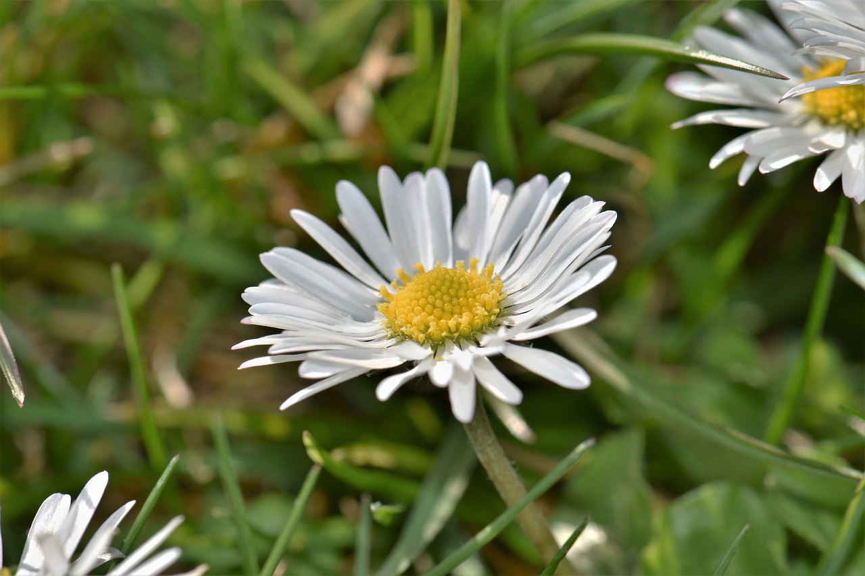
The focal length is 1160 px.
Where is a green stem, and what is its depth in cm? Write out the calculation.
Location: (809, 331)
Endpoints: (773, 443), (846, 198)
Size in the image = √((846 − 773)² + (443 − 198)²) = 256 px
Actual size ≈ 1.7 cm
Depth = focal length × actual size / size in the image = 1160 × 1.7 / 256 = 7.7 cm
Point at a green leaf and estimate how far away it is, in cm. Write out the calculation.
Location: (636, 48)
Endpoints: (517, 53), (787, 79)
Size in the image = √((787 − 517)² + (79 − 53)²) = 271 px
Actual size ≈ 1.8 cm
Depth = focal length × actual size / size in the image = 1160 × 1.8 / 271 = 7.7 cm
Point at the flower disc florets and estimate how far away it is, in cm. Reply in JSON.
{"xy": [443, 302], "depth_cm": 6.8}
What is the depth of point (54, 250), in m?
0.101
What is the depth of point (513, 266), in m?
0.071
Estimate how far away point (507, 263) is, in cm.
7.2
